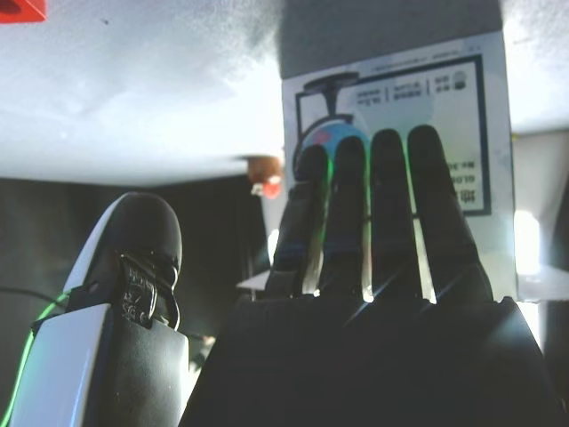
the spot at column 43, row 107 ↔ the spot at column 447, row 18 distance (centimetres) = 33
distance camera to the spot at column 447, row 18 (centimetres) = 15
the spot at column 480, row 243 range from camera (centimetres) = 17
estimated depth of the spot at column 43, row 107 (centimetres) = 25
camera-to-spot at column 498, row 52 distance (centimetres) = 16
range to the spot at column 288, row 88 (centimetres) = 21
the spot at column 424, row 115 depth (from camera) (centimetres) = 18
